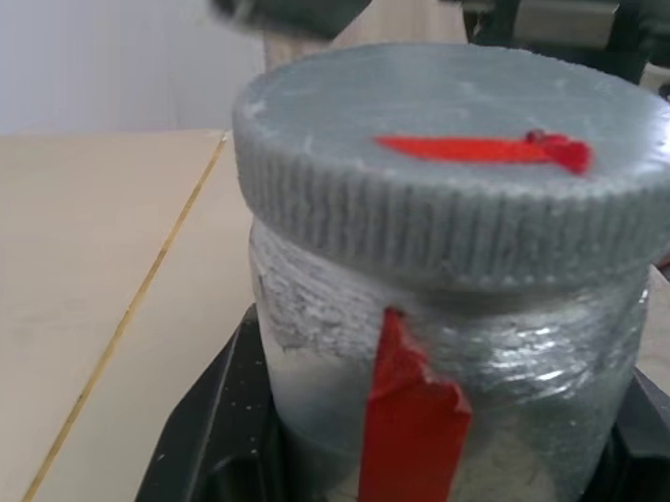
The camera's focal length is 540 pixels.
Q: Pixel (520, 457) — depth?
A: 2.1 in
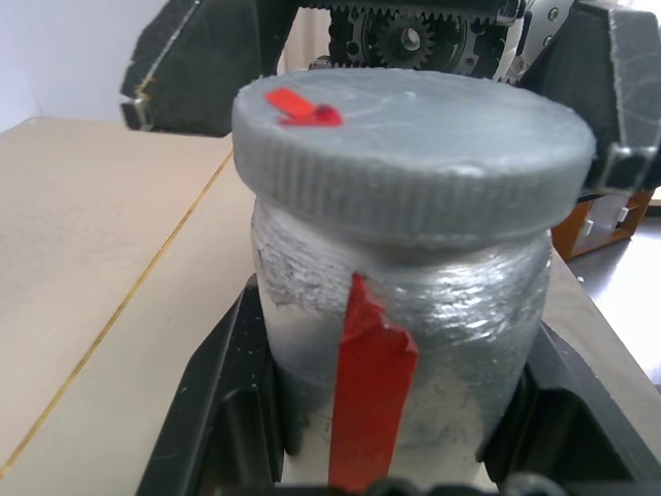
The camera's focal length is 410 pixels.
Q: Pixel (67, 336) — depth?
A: 11.3 in
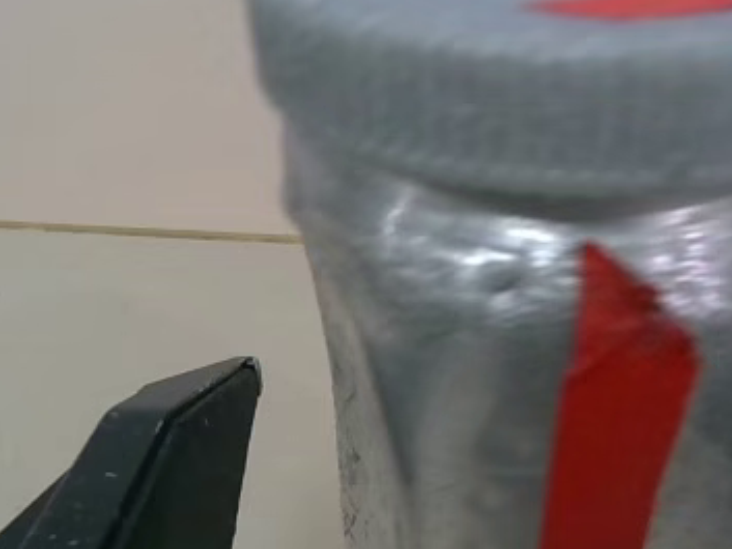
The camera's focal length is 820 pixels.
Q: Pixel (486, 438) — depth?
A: 2.4 in
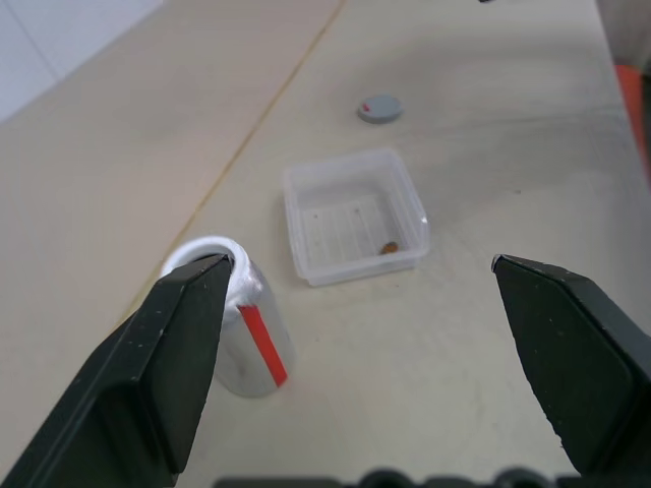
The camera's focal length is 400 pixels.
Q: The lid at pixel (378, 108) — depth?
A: 16.8 in
